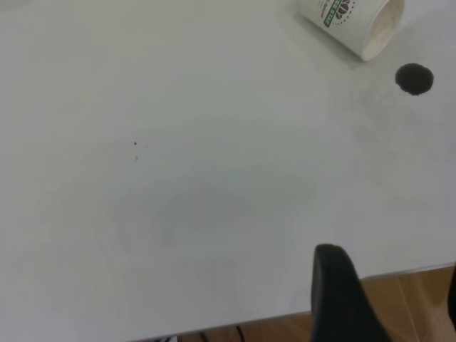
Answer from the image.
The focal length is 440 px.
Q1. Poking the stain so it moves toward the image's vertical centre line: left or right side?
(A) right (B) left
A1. A

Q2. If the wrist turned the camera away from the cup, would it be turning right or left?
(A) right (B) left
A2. B

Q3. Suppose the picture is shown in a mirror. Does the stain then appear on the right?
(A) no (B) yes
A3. A

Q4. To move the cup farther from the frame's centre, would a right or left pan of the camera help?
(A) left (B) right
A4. A

